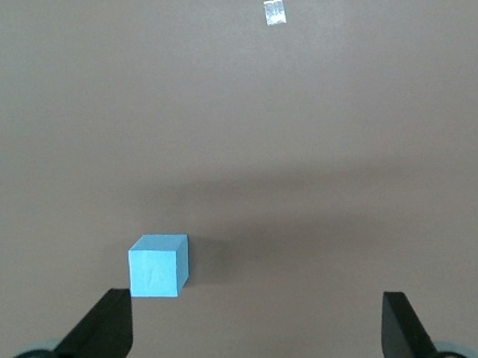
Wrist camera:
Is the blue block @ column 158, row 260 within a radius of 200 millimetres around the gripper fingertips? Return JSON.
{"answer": false}
